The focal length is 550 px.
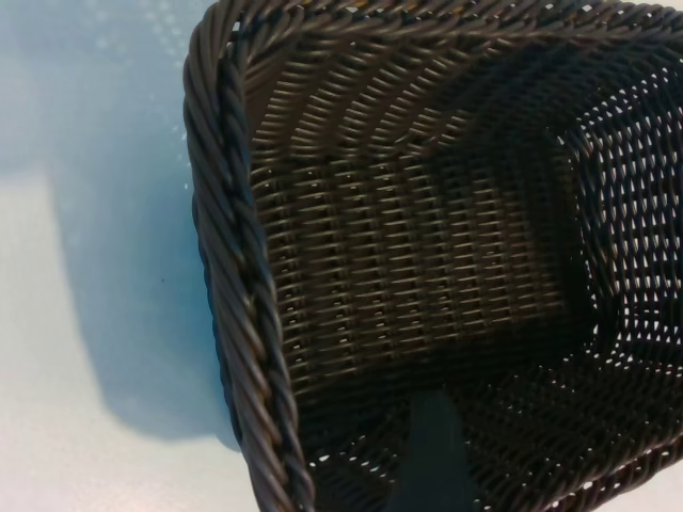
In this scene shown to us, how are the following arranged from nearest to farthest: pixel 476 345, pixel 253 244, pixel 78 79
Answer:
pixel 253 244 → pixel 78 79 → pixel 476 345

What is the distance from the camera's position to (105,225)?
0.544ft

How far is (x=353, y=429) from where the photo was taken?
194 mm

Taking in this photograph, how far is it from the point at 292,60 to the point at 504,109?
97 mm

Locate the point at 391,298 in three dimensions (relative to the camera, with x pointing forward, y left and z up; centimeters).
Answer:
(20.4, -1.6, -2.0)

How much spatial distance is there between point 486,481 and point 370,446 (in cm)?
3.9

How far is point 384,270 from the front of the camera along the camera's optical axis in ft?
0.667

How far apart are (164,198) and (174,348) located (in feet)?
0.156

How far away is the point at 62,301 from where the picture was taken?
0.159 m

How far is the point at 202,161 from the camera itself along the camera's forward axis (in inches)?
4.66

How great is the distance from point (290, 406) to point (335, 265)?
3.21 inches

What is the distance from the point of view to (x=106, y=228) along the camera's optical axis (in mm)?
166

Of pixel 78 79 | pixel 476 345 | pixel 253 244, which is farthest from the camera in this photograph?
pixel 476 345

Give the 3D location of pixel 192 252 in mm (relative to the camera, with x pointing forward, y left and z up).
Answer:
(181, 50, -3)

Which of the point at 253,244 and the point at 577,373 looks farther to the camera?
the point at 577,373

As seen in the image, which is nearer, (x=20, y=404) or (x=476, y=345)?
(x=20, y=404)

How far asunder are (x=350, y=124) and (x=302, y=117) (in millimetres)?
19

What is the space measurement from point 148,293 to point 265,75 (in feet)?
0.258

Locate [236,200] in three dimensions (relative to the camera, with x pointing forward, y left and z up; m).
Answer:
(0.118, 0.024, 0.009)

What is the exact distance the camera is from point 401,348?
20.6cm

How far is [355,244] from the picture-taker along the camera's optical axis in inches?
7.82

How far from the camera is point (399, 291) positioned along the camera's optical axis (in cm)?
20.6
